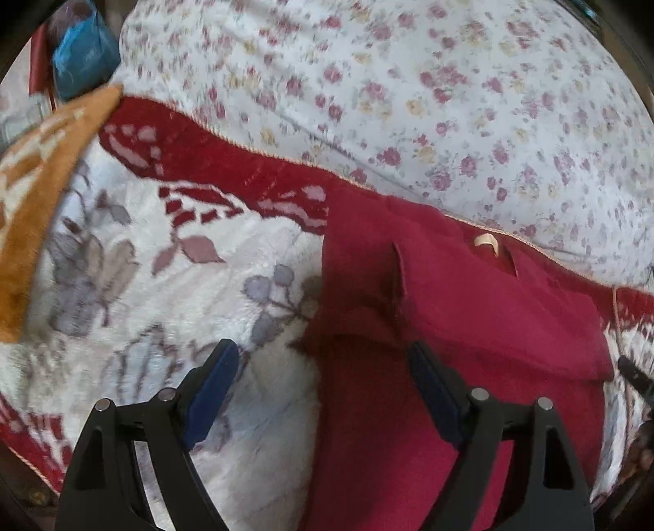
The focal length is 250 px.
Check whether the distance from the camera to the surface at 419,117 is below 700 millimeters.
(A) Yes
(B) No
A
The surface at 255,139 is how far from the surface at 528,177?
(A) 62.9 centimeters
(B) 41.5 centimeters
B
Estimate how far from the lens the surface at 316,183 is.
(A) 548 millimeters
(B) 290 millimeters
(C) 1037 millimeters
B
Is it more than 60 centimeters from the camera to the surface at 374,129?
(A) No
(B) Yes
A
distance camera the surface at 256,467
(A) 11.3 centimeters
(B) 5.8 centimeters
A
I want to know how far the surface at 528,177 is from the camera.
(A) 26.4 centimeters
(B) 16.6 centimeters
A
